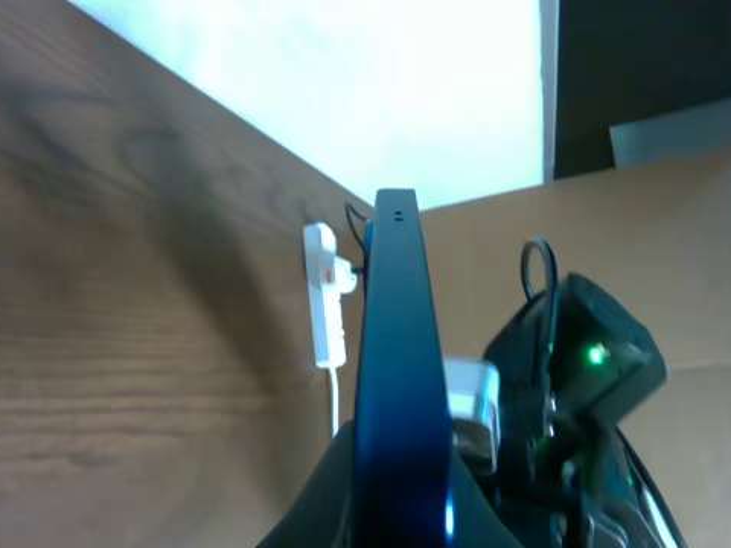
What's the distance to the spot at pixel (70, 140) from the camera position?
~37.6 centimeters

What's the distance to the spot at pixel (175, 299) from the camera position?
~45.5 centimeters

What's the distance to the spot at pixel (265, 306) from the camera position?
~59.8 centimeters

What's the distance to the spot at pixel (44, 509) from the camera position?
~31.2 centimeters

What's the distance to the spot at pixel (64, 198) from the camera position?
~36.3 centimeters

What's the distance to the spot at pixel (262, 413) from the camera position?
~55.3 centimeters

